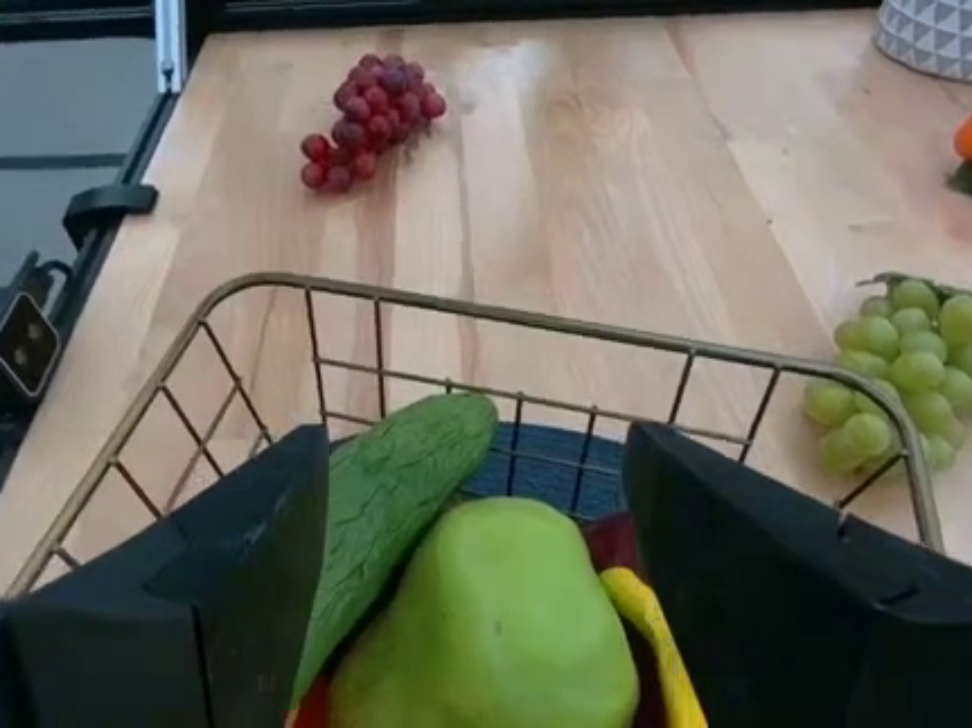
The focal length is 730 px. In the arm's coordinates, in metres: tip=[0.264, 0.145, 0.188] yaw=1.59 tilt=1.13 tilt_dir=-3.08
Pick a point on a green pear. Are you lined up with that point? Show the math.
Green pear: pixel (492, 616)
Where the gripper would land if lowered vertically: (481, 662)
Offset right in the image ≈ 0.003 m
Offset up in the image ≈ 0.011 m
Image right, in the arm's axes = (cos(yaw), sin(yaw)) = (cos(1.59), sin(1.59)) = (-0.019, 1.000)
Image up, in the arm's axes = (-sin(yaw), cos(yaw)) = (-1.000, -0.019)
Move = offset right × image right + offset up × image up = 0.003 × (-0.019, 1.000) + 0.011 × (-1.000, -0.019) = (-0.011, 0.003) m
Target = tip + move = (0.264, 0.145) + (-0.011, 0.003) = (0.253, 0.148) m
Length of the move = √((-0.011)² + 0.003²) = 0.011 m
Lined up (within 0.02 m)? 0.011 < 0.02, so yes
